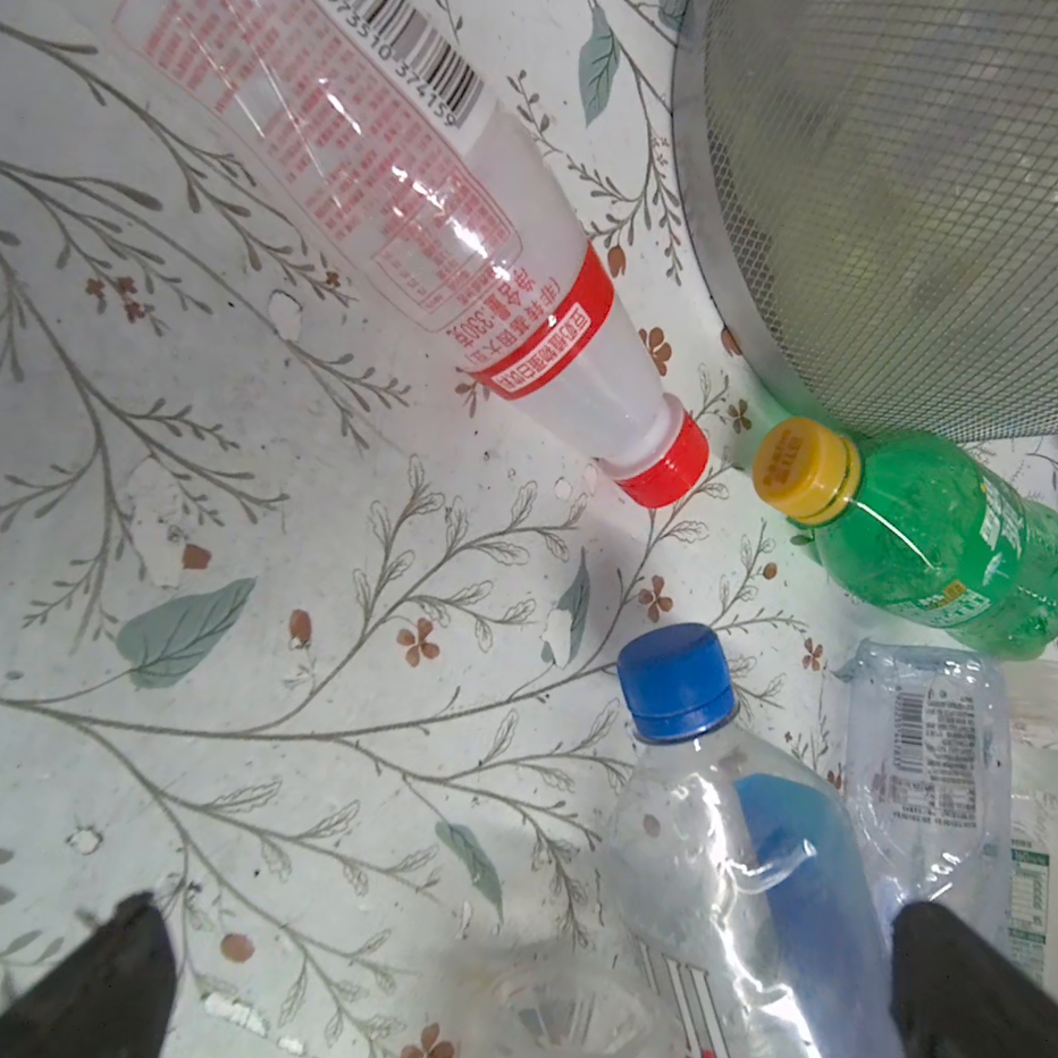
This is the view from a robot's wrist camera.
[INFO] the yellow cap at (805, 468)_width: 0.033 metres
